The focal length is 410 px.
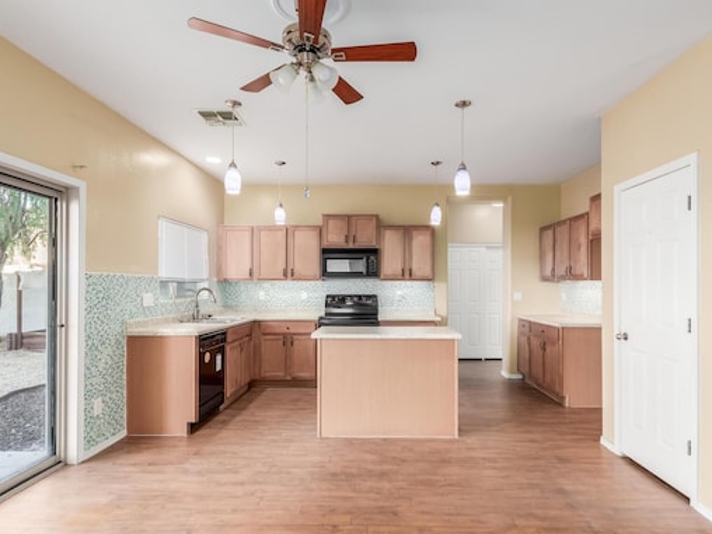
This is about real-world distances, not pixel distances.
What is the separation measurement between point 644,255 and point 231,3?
2.99m

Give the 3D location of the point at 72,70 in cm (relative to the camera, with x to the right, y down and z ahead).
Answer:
(-185, -128, 279)

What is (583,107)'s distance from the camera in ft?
10.4

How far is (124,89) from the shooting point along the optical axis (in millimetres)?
3020

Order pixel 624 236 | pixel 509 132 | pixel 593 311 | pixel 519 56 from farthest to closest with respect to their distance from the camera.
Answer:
pixel 593 311 > pixel 509 132 > pixel 624 236 > pixel 519 56

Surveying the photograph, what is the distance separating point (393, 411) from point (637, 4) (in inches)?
123

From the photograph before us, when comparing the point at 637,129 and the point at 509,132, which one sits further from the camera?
the point at 509,132

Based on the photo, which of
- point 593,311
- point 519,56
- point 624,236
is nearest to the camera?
point 519,56

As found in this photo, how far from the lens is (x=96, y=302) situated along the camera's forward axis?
10.6 feet

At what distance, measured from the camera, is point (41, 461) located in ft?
9.52

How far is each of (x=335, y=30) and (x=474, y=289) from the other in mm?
5496

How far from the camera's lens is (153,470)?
295 centimetres

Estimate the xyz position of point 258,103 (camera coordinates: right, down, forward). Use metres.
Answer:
(-0.74, -1.25, 3.21)

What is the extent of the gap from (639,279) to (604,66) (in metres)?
1.45

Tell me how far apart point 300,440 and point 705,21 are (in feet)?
12.5

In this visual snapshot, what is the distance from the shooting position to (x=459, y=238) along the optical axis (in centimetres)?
702

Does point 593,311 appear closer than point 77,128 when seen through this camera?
No

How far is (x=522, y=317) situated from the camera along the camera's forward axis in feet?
17.8

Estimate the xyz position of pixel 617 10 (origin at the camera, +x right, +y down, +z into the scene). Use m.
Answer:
(1.31, -1.28, 2.04)

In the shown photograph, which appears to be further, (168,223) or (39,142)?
(168,223)

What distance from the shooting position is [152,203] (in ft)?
13.2

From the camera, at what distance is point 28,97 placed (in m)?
2.64

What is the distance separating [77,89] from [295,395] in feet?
11.7
